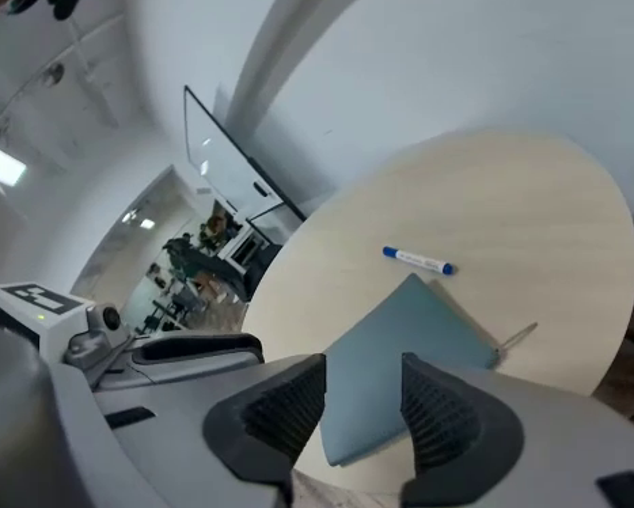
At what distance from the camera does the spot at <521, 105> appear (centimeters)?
around 35 cm
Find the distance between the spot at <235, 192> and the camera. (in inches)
around 72 in
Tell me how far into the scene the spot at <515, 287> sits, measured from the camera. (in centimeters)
around 17 cm
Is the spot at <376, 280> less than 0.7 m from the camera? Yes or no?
yes
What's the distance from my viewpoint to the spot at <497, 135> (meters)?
around 0.38 m
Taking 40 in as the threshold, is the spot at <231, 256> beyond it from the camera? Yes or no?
yes
